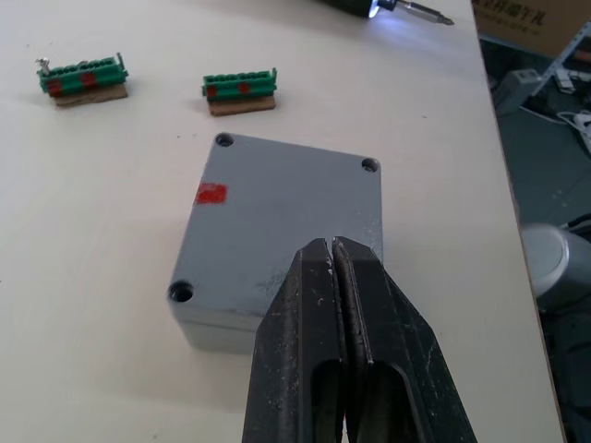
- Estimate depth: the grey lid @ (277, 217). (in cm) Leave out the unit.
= 13.3
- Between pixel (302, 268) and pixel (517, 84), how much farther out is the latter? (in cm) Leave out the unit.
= 119.1
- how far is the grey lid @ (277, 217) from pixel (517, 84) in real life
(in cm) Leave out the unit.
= 145.5
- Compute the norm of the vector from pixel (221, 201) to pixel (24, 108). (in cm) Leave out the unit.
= 16.5
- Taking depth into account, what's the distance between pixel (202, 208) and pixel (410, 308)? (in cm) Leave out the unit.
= 8.6
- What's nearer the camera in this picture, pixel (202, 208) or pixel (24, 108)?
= pixel (202, 208)
